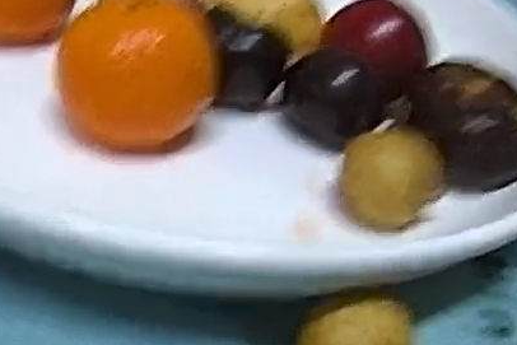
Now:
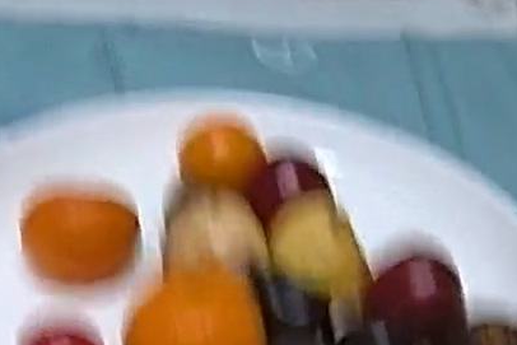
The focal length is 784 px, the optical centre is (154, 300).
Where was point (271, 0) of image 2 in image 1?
out of view
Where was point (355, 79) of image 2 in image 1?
out of view
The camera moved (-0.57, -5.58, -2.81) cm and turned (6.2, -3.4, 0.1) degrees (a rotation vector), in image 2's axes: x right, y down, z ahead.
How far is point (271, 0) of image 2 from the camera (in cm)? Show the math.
Same point in image 1: out of view, so can't triangulate
Depth ≈ 57.9 cm
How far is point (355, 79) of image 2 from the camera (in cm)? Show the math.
Same point in image 1: out of view, so can't triangulate
Depth ≈ 47.2 cm
